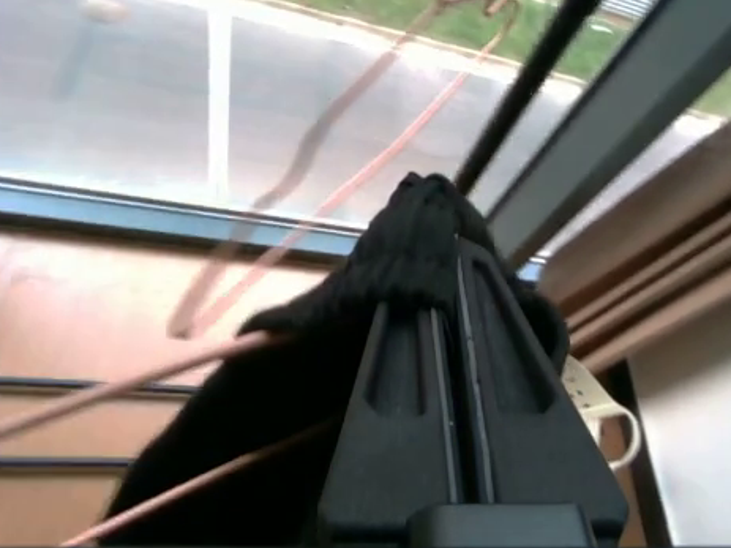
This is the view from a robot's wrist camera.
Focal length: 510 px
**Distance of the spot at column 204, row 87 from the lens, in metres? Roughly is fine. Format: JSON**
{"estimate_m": 1.12}

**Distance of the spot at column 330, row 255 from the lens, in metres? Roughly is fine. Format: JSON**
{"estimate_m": 1.48}

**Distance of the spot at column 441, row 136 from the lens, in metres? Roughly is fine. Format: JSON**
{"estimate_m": 1.26}

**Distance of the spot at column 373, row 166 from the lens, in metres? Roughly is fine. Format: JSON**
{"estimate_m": 1.34}

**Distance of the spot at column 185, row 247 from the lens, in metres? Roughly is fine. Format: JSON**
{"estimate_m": 1.41}

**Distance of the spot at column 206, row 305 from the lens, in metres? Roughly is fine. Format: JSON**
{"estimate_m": 1.34}

